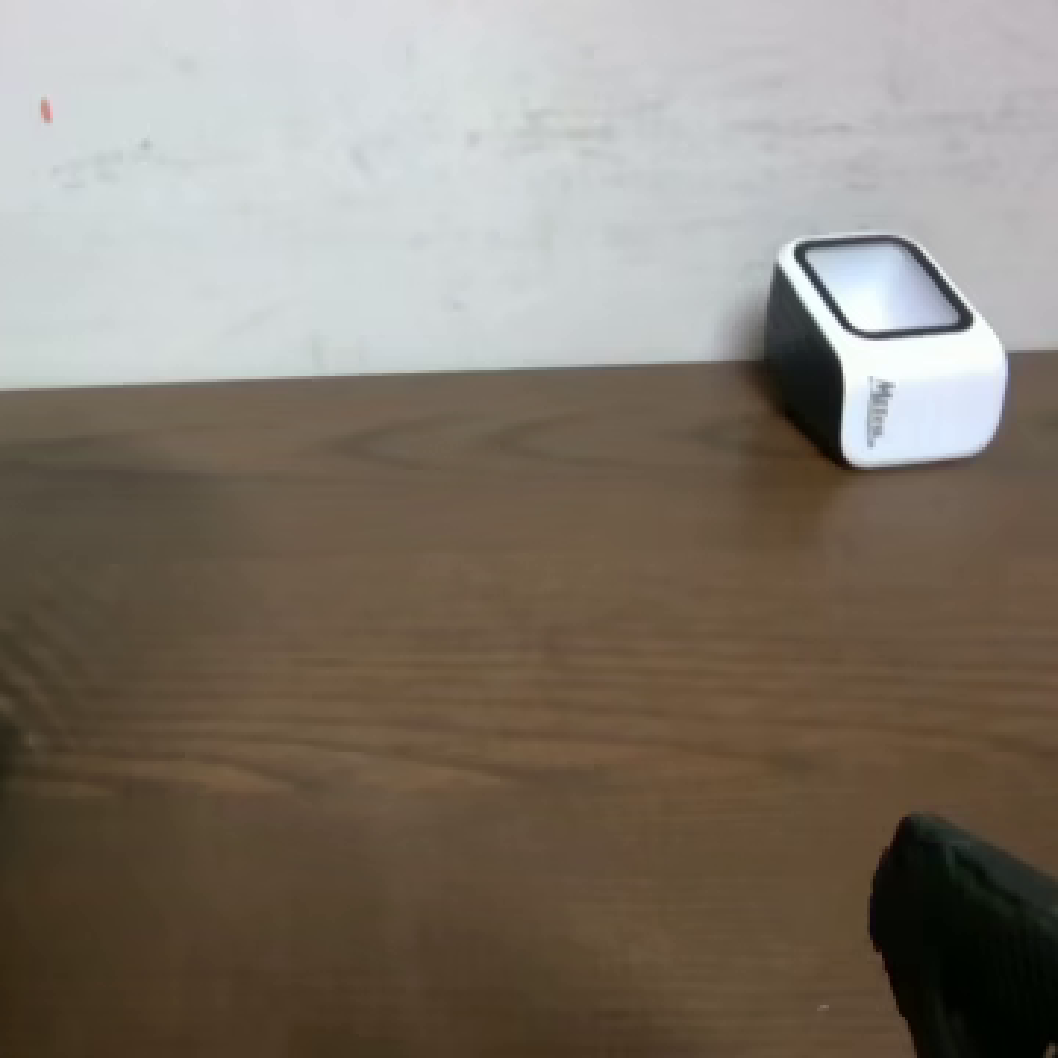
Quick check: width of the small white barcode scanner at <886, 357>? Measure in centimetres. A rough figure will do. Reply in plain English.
Side to side, the width of the small white barcode scanner at <886, 357> is about 11 cm.
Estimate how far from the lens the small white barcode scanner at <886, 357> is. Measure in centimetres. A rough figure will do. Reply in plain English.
The small white barcode scanner at <886, 357> is at a depth of 45 cm.
